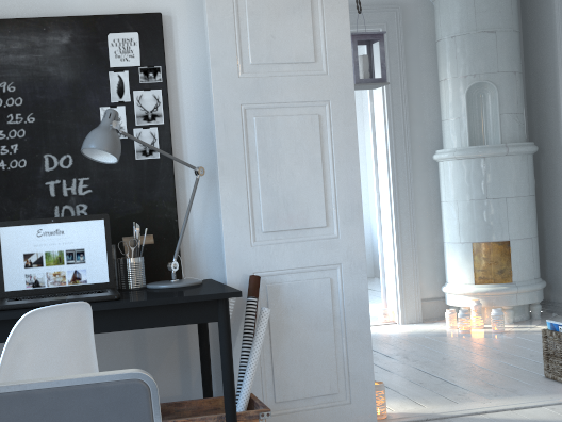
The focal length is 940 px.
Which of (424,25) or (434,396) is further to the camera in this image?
(424,25)

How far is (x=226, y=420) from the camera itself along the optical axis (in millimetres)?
3430

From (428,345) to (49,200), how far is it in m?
3.34

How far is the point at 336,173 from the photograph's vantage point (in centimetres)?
419

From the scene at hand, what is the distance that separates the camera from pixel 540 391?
4.86m

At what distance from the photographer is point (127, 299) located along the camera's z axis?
335 centimetres

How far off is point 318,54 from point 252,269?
0.98m

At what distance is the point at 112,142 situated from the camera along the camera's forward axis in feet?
11.5

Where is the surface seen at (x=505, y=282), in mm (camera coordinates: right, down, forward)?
(1656, 536, 7118)

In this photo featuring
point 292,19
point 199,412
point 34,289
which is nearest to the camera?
point 34,289

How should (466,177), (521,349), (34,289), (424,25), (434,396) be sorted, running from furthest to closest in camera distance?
(424,25)
(466,177)
(521,349)
(434,396)
(34,289)

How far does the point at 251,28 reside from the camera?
4.05 metres

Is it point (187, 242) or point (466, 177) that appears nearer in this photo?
point (187, 242)

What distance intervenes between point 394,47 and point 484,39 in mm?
722

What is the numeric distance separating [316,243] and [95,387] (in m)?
2.53

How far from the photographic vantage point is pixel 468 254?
7.19 m

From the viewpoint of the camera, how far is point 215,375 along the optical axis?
4.15m

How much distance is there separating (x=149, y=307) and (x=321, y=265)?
3.40ft

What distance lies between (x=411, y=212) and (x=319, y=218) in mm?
3498

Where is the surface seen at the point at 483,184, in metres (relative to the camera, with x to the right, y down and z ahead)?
(1.49, -0.19, 7.12)

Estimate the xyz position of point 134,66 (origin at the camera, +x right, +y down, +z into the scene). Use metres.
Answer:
(-0.62, -0.61, 4.01)

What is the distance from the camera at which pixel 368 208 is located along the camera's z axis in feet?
38.4

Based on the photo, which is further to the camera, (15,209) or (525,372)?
(525,372)
